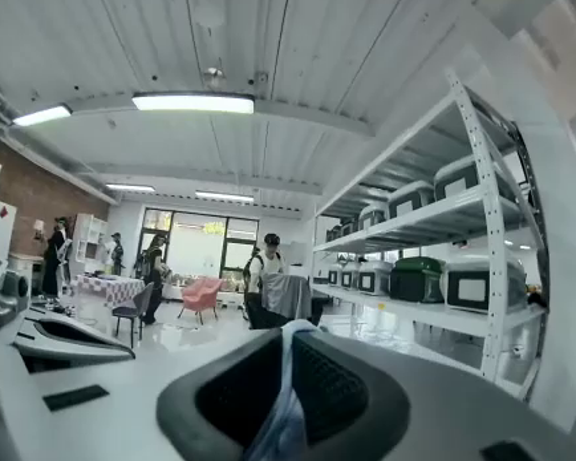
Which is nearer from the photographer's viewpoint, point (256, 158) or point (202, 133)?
point (202, 133)

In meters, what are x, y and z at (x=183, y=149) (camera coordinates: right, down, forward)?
(-1.655, -1.292, 2.878)

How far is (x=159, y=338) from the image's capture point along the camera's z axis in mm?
2270

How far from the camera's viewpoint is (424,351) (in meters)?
1.097

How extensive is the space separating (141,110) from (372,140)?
2845 mm

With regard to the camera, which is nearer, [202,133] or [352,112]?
[352,112]

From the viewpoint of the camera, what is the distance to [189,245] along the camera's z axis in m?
4.601

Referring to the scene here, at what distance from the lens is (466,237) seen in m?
0.981

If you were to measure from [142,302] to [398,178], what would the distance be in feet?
9.298

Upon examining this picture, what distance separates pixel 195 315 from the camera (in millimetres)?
3695

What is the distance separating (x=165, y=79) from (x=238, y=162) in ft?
5.815

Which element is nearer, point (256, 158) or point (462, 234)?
point (462, 234)

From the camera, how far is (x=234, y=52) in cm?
134.6

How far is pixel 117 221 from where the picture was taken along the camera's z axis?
4.313m

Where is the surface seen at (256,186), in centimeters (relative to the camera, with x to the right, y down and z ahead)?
(-58.5, -82.4, 370.3)

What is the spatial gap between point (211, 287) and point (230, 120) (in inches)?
117.65

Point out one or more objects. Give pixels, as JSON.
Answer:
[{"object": "cloth", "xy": [271, 449]}]

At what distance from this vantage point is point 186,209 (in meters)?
4.682
